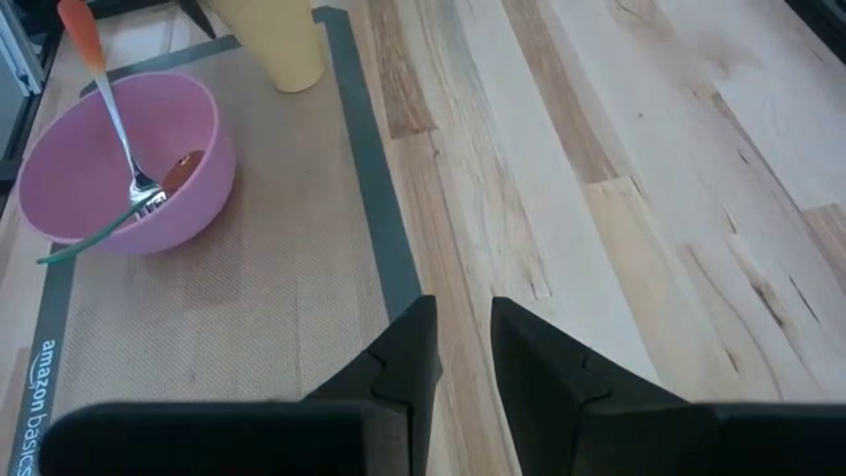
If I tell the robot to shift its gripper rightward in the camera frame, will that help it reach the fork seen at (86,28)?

No.

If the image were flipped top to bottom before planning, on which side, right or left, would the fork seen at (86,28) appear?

Left.

